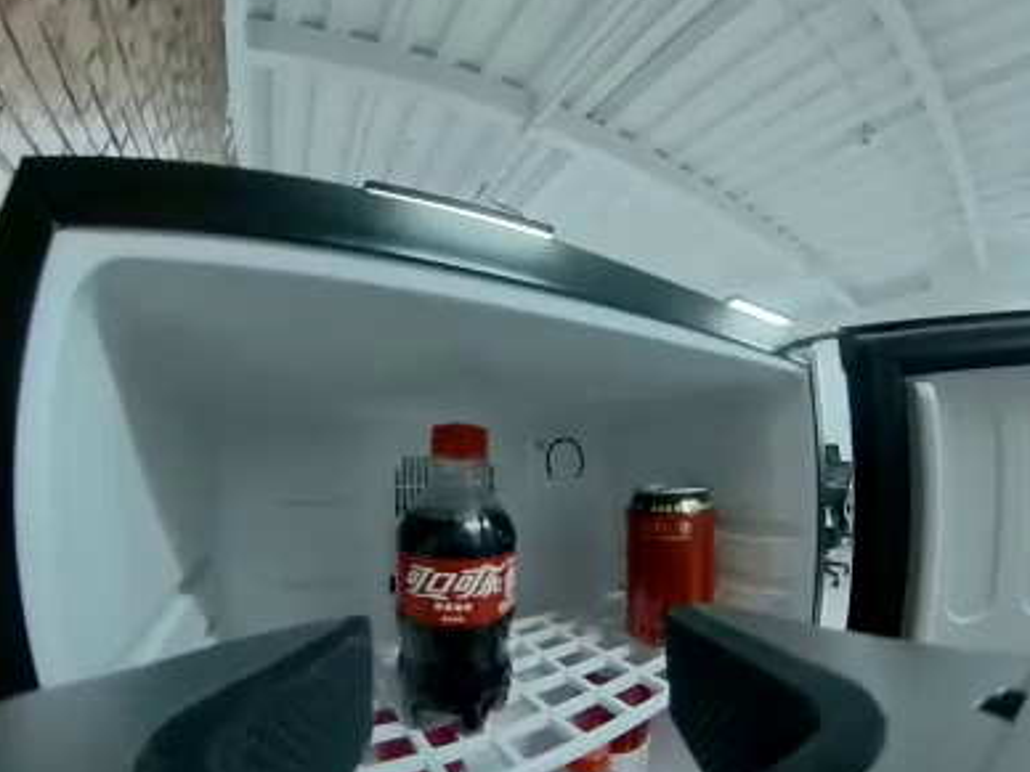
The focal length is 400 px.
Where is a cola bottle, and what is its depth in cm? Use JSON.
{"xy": [457, 534], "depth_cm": 17.8}
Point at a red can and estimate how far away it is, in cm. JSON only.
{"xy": [670, 521], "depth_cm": 25.0}
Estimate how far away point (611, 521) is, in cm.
38.8
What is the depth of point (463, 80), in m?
1.423
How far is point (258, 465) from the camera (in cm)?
24.4
